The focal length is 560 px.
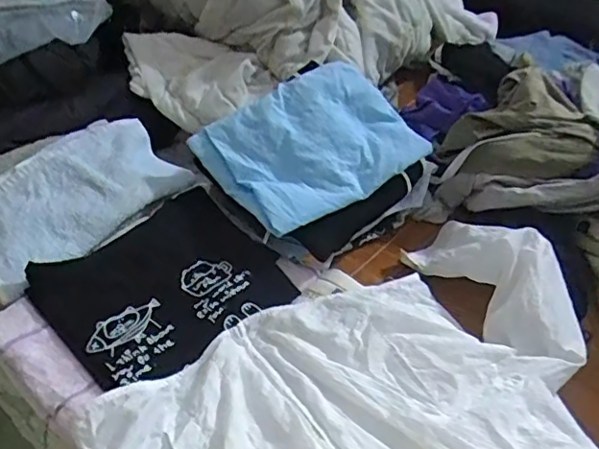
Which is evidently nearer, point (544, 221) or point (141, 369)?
point (141, 369)

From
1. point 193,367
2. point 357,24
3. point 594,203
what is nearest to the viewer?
point 193,367

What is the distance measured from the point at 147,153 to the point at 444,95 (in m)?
0.481

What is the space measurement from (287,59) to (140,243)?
1.297 ft

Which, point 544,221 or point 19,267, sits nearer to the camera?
point 19,267

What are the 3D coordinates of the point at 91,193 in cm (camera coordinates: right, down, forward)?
(-27.7, -4.2, 74.8)

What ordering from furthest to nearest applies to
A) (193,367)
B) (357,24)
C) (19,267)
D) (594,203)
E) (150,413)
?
(357,24) > (594,203) > (19,267) > (193,367) > (150,413)

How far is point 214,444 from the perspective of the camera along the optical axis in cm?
50.5

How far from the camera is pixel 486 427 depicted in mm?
514

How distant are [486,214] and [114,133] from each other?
56.3 centimetres

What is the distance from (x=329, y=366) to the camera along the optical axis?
1.861ft

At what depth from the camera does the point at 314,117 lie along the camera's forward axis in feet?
2.488

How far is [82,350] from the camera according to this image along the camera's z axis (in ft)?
2.022

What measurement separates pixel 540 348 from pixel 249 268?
0.347 m

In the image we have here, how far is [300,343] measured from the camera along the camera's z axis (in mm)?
605

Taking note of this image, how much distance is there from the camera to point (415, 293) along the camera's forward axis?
26.51 inches

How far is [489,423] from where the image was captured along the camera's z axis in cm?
51.9

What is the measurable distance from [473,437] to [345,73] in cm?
50.9

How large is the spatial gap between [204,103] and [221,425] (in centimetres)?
53.6

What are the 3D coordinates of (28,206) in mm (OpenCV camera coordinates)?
(-350, -23, 726)

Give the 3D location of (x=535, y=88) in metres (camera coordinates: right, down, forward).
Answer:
(0.335, -0.193, 0.800)

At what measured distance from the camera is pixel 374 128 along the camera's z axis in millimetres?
764

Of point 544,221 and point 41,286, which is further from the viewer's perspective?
point 544,221
